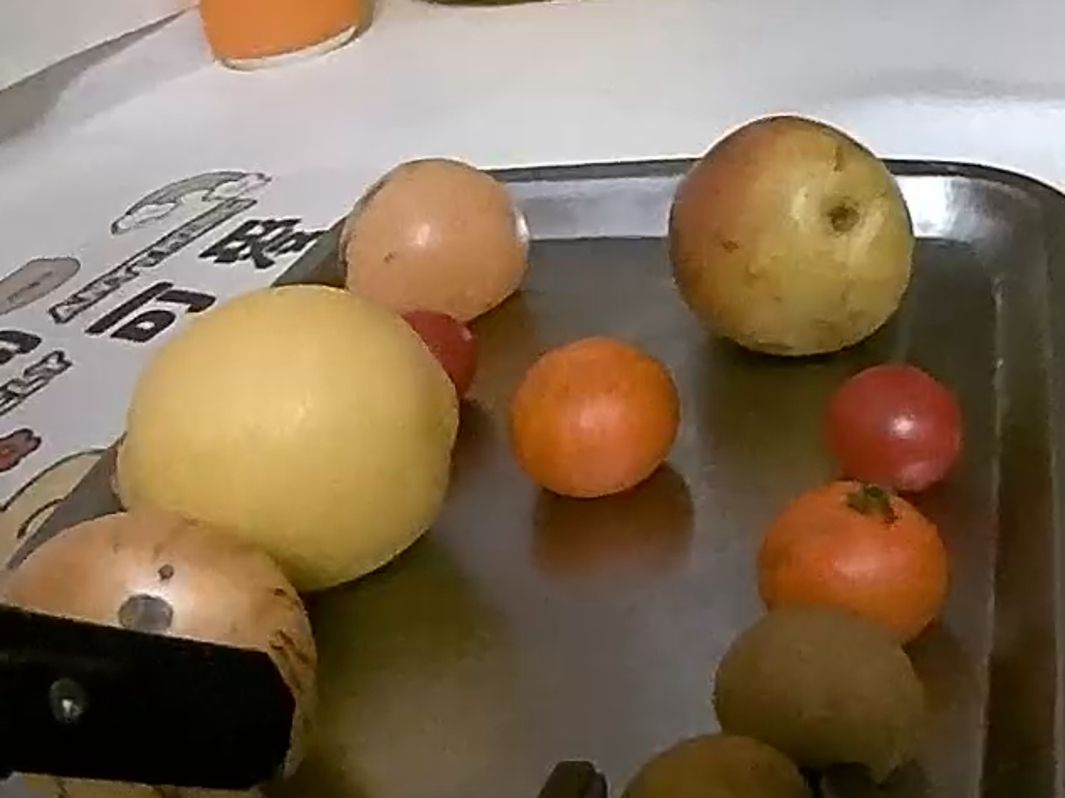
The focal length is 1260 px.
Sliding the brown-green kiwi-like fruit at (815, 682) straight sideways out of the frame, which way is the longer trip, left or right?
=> left
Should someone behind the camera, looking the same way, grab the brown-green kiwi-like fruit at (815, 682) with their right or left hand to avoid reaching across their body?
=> right
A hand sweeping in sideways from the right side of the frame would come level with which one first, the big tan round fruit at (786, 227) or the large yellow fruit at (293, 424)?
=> the big tan round fruit
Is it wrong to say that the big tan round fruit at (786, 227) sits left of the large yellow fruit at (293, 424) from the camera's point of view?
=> yes
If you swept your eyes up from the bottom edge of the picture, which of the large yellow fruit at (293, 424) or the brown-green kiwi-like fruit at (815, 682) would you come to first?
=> the brown-green kiwi-like fruit
